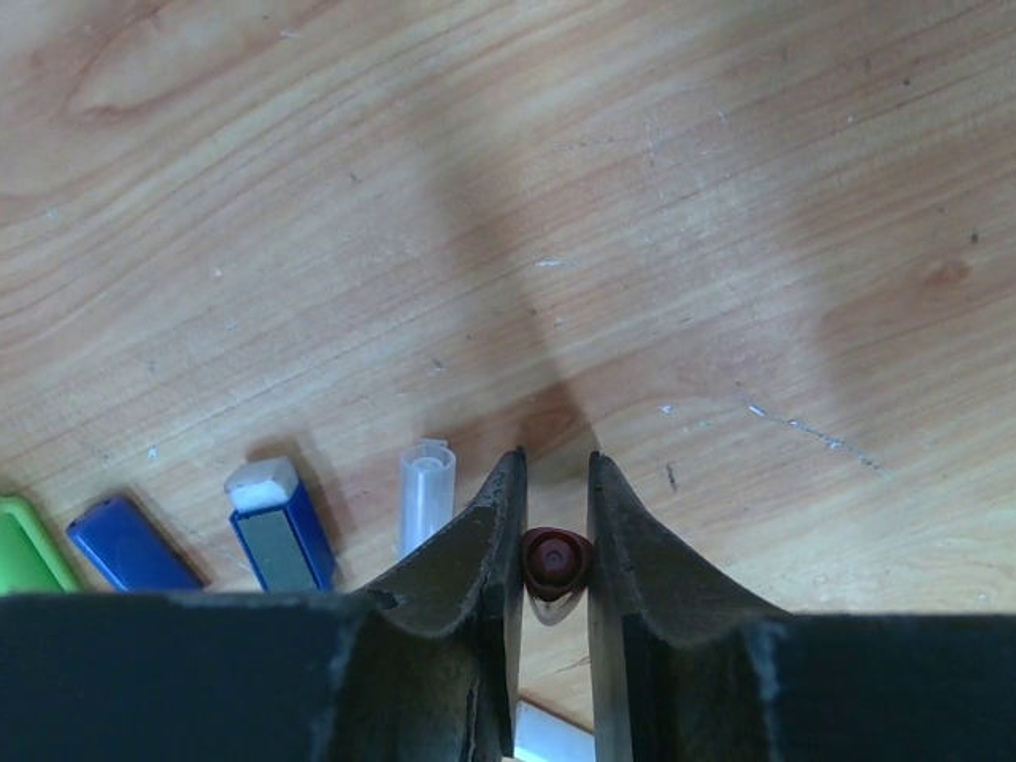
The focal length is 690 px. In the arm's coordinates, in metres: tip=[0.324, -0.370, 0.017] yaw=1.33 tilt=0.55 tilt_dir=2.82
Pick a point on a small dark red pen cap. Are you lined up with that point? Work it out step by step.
Small dark red pen cap: at (556, 559)
Spot straight below the gripper: (560, 467)
Gap right in the image: about -0.001 m
Gap up in the image: about -0.003 m
Image right, in the arm's axes = (cos(yaw), sin(yaw)) = (cos(1.33), sin(1.33)) = (0.238, 0.971)
Image up, in the arm's axes = (-sin(yaw), cos(yaw)) = (-0.971, 0.238)
Move = gap right * image right + gap up * image up = -0.001 * (0.238, 0.971) + (-0.003) * (-0.971, 0.238) = (0.003, -0.002) m
Target = tip + move = (0.324, -0.370) + (0.003, -0.002) = (0.327, -0.372) m
Length of the move = sqrt(0.003^2 + (-0.002)^2) = 0.004 m
Lined up (within 0.02 m)? 0.004 < 0.02, so yes
